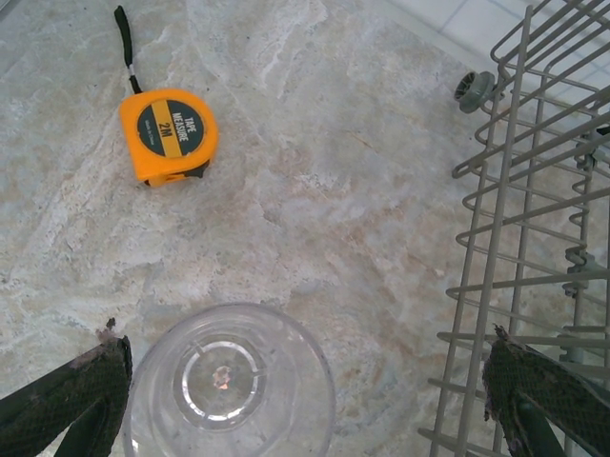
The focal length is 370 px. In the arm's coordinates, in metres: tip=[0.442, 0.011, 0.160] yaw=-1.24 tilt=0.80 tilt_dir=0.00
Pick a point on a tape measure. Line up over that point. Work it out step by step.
Tape measure: at (170, 129)
Going straight down, the gripper lands at: (233, 344)
Offset right in the picture ≈ -0.048 m
Offset up in the picture ≈ 0.133 m
Picture right, in the arm's axes = (cos(yaw), sin(yaw)) = (cos(-1.24), sin(-1.24)) = (0.325, -0.946)
Picture up, in the arm's axes = (-sin(yaw), cos(yaw)) = (0.946, 0.325)
Move = offset right × picture right + offset up × picture up = -0.048 × (0.325, -0.946) + 0.133 × (0.946, 0.325) = (0.110, 0.089) m
Goal = tip + move = (0.442, 0.011) + (0.110, 0.089) = (0.552, 0.100) m
Length of the move = √(0.110² + 0.089²) = 0.141 m
Already lined up (within 0.02 m)? 0.141 ≥ 0.02, so no
